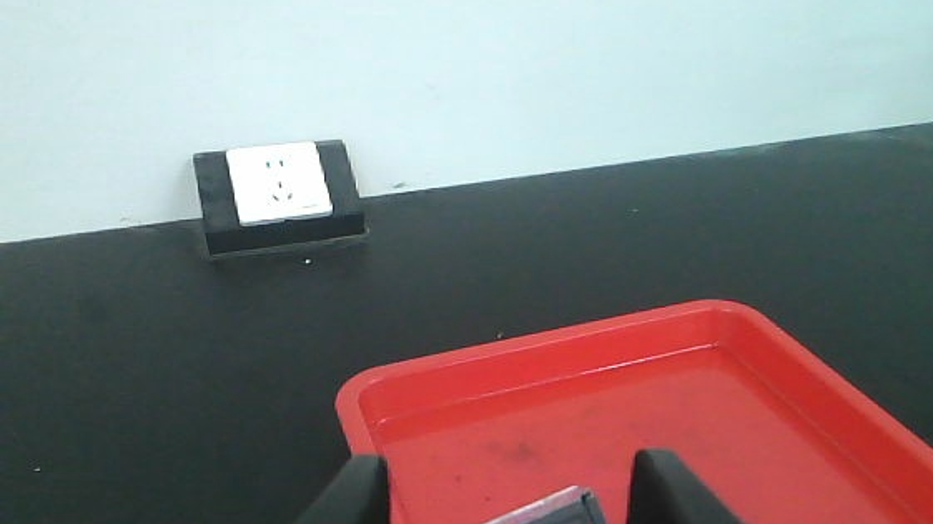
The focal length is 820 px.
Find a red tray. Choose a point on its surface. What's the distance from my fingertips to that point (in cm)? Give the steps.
Where the fingertips would meet: pixel (517, 508), depth ≈ 12.0 cm
Red tray: pixel (483, 430), depth ≈ 55.9 cm
Ahead = object depth − fingertip depth = 55.9 − 12.0 = 43.9 cm
Right of the fingertips ≈ -2.3 cm
Down from the fingertips ≈ 5.6 cm
Straight-line distance = √(ahead² + right² + down²) = √(43.9² + (-2.3)² + 5.6²) = 44.3 cm
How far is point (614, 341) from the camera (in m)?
0.620
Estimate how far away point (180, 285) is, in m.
0.726
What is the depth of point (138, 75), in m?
0.759
